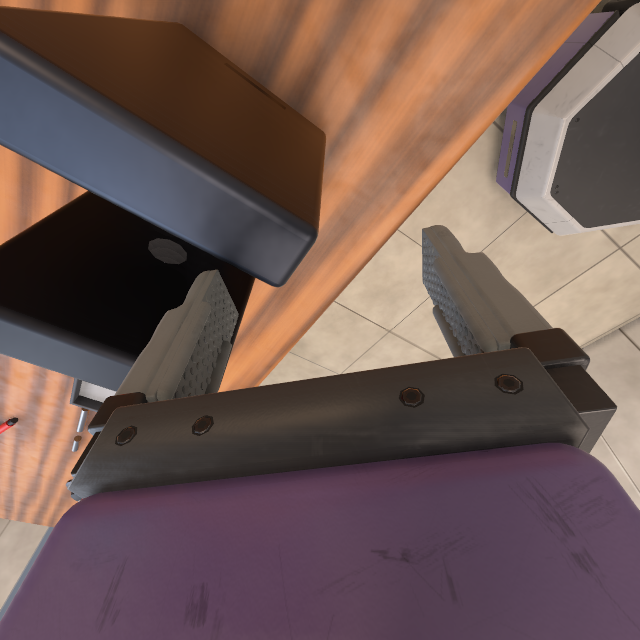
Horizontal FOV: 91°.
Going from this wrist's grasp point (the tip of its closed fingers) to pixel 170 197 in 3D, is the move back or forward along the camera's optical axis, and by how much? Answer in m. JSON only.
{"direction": "back", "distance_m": 0.022}

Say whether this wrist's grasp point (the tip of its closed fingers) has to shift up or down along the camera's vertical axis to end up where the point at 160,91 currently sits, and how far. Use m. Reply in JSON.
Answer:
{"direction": "up", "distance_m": 0.080}

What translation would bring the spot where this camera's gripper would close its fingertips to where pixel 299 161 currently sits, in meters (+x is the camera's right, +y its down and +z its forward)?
(-0.013, -0.073, 0.037)

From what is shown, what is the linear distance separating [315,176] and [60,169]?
121mm

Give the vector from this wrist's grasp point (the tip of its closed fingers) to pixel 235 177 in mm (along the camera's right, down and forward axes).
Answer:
(-35, -37, -23)

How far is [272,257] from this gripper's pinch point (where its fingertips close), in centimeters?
2.5

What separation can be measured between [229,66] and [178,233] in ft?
0.594

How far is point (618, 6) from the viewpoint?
668 millimetres

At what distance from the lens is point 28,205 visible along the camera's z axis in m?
0.344

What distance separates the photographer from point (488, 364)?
0.063 m

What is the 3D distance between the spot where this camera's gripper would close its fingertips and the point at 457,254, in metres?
0.062

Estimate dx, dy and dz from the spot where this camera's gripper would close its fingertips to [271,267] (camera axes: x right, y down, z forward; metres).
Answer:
(-0.024, -0.003, -0.001)

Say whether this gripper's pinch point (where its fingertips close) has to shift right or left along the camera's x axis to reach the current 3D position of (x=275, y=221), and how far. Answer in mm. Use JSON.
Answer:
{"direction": "left", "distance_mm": 20}

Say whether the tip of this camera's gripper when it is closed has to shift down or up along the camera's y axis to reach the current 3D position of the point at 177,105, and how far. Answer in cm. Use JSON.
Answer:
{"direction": "up", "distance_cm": 7.4}

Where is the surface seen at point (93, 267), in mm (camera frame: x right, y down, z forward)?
(-140, -32, 194)

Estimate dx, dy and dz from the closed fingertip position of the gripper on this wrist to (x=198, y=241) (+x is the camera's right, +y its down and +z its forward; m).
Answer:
(-0.056, -0.014, -0.009)

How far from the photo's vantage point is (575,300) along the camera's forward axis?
131.5 centimetres

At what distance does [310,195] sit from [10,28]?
118mm

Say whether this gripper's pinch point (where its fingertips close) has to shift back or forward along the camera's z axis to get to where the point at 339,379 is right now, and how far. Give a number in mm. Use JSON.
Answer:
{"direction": "back", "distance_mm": 84}

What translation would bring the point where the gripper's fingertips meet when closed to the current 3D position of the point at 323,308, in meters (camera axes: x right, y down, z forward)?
(0.004, 0.006, 0.277)
